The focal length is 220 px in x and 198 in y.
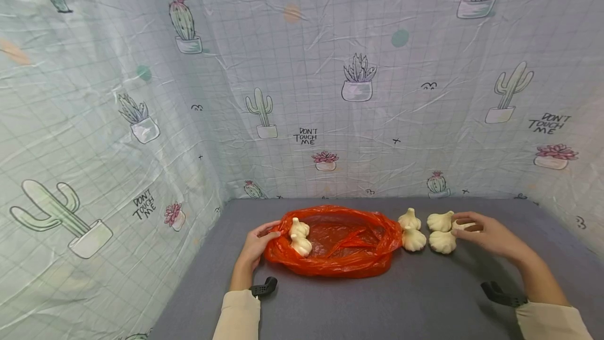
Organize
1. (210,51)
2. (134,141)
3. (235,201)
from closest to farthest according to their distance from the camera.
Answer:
(134,141)
(210,51)
(235,201)

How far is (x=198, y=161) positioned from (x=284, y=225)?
0.348 meters

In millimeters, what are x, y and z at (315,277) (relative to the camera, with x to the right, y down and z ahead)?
(29, 292, 552)

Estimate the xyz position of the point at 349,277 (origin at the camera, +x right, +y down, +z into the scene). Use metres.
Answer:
(0.111, 0.287, 0.541)

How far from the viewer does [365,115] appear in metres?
0.602

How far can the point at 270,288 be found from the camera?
1.620 feet

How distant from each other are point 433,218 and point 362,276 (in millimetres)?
268

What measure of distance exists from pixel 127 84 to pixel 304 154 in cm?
46.6

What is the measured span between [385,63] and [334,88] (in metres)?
0.131

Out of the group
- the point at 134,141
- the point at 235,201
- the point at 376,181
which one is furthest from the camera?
the point at 235,201

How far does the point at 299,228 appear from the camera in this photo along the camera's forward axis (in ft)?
2.043

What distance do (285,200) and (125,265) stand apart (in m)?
0.490

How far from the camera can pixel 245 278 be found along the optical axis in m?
0.497

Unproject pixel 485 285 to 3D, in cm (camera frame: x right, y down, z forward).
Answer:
(34.2, 23.9, 41.9)

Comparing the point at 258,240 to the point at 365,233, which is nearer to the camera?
the point at 258,240

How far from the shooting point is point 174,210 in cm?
58.1

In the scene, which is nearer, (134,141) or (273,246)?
(134,141)

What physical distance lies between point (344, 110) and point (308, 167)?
0.770 ft

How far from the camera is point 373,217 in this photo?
0.617 m

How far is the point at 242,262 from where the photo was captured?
1.704 ft

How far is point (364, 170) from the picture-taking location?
2.302 feet

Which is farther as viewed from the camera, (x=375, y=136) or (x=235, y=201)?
(x=235, y=201)

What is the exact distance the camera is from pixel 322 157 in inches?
27.64
